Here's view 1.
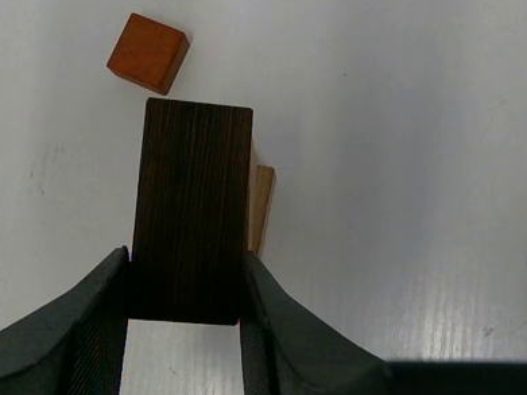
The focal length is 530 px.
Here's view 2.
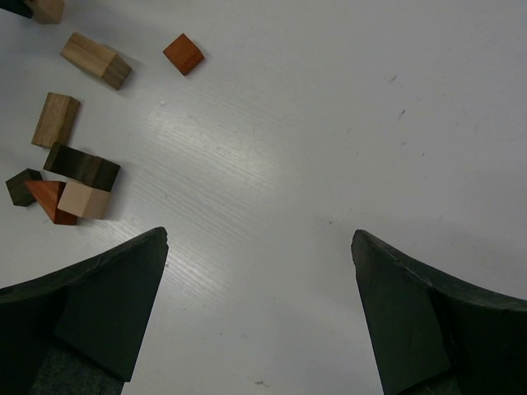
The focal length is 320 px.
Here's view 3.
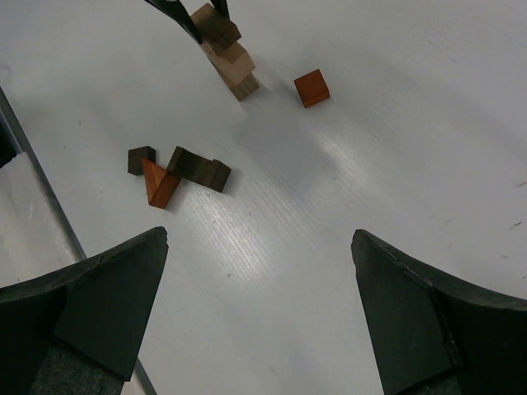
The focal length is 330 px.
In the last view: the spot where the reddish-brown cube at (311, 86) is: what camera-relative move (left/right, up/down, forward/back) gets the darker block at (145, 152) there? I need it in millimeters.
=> right by 193, then up by 64, then back by 45
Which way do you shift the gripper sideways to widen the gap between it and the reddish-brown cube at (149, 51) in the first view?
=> right
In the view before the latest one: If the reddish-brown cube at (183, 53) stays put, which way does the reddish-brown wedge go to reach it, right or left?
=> right
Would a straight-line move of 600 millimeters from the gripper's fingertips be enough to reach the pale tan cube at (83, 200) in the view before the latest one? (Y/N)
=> Y
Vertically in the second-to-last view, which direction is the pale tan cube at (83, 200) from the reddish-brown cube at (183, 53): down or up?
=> down
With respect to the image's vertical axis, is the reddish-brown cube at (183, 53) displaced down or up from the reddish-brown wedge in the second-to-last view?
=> up
